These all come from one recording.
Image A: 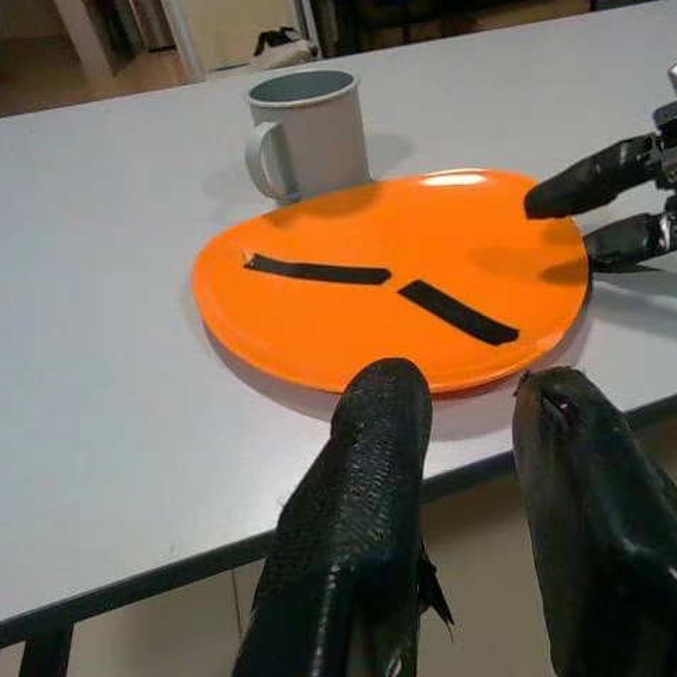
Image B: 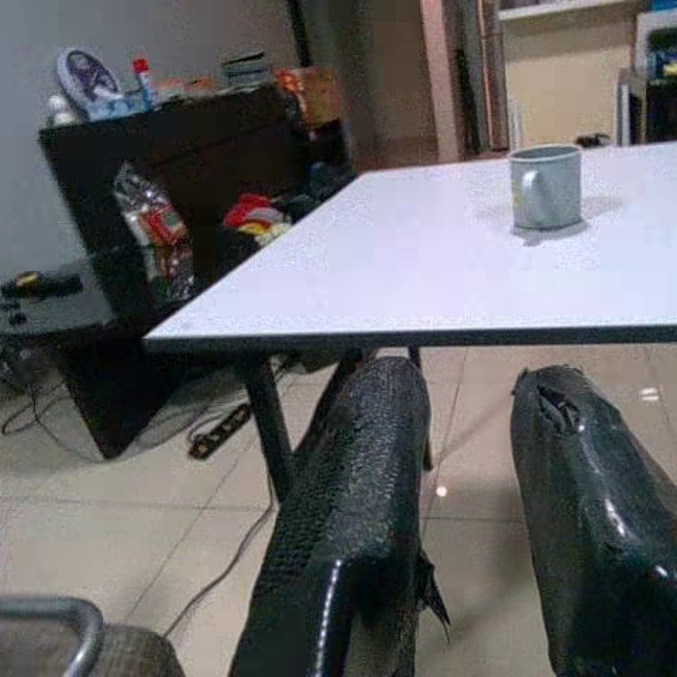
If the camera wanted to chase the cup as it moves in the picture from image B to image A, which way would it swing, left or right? left
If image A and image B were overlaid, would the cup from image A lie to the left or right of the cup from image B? left
